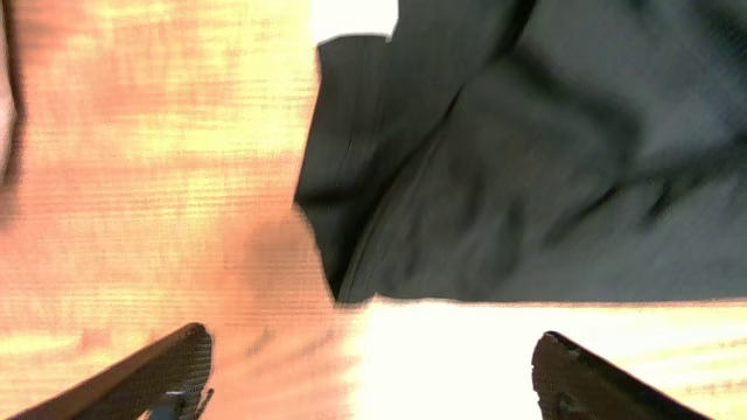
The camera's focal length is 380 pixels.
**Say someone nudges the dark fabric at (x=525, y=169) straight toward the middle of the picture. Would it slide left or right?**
left

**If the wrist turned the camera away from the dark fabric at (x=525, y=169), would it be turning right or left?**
left

